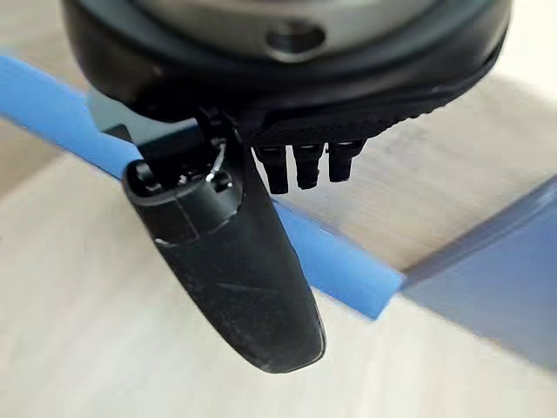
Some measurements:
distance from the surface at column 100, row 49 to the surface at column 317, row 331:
9.9cm
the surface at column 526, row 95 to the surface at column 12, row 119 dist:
39.8cm
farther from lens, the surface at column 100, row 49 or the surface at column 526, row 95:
The surface at column 526, row 95
